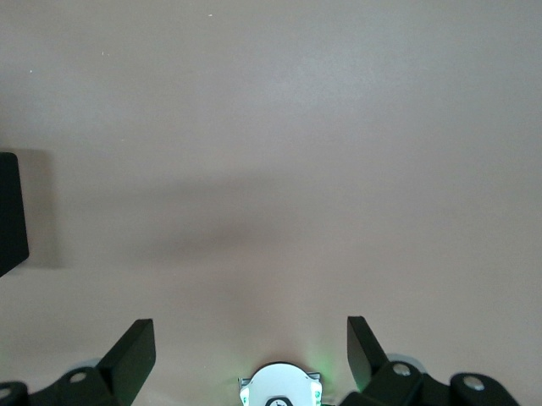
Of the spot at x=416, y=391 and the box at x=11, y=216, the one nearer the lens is the spot at x=416, y=391.
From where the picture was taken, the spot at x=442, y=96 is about 59 centimeters away.
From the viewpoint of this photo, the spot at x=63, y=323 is 73 centimeters away.
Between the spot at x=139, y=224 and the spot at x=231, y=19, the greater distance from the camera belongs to the spot at x=139, y=224.
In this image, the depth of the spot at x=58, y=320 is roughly 73 centimeters.
